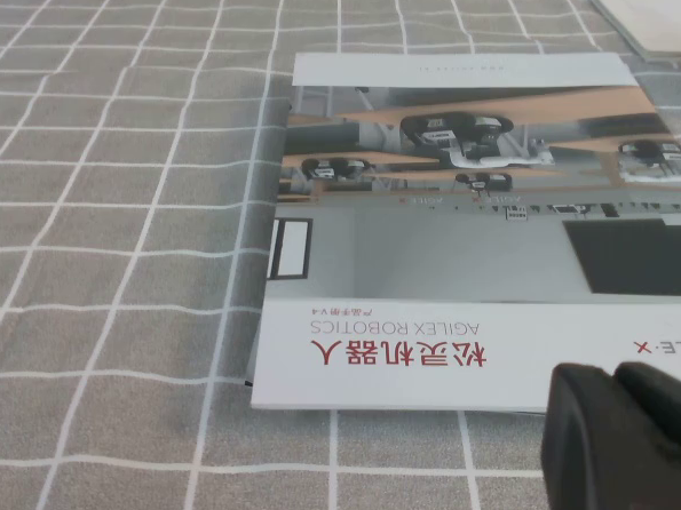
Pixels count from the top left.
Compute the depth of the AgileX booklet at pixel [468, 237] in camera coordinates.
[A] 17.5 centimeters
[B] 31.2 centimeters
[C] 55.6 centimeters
[B] 31.2 centimeters
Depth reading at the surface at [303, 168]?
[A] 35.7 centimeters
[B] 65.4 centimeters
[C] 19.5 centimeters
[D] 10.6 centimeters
[A] 35.7 centimeters
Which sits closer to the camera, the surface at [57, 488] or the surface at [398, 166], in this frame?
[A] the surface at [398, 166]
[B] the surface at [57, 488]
[B] the surface at [57, 488]
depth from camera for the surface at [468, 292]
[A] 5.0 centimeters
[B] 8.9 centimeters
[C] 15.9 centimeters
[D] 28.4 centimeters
[D] 28.4 centimeters
